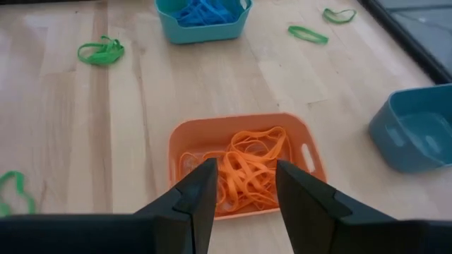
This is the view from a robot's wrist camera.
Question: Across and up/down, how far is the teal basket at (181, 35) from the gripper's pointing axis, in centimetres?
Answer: left 8.5 / up 6.7

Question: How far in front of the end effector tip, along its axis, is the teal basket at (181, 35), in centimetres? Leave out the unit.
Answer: 30.1

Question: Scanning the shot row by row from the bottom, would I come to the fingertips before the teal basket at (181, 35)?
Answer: yes

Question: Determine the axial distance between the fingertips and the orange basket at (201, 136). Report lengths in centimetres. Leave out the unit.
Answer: 14.8

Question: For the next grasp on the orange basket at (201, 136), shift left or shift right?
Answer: left

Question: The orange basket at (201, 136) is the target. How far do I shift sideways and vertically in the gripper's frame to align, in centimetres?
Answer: left 4.0 / down 4.6

